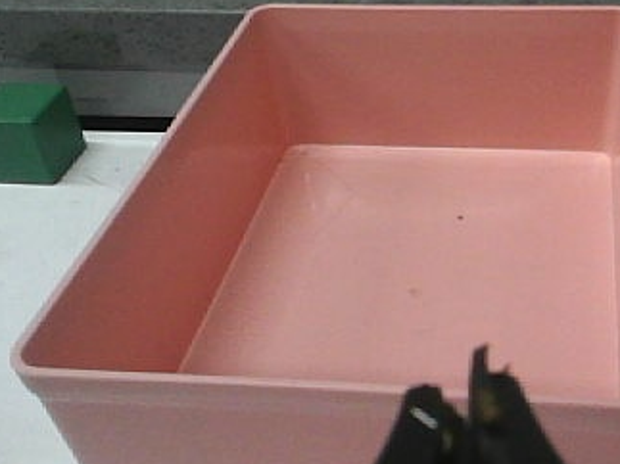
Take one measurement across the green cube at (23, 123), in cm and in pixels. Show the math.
Real span ≈ 6.7 cm
Opposite edges: (23, 83), (23, 183)
Span in the image = 183 - 83 = 100 px
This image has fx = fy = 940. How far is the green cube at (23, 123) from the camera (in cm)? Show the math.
Depth = focal length · real span / span in the image = 940 · 6.7 / 100 = 63.0 cm
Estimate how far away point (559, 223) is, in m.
0.568
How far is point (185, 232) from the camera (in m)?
0.490
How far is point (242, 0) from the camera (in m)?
0.630
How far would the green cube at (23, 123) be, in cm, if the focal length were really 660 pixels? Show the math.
Depth = focal length · real span / span in the image = 660 · 6.7 / 100 = 44.2 cm
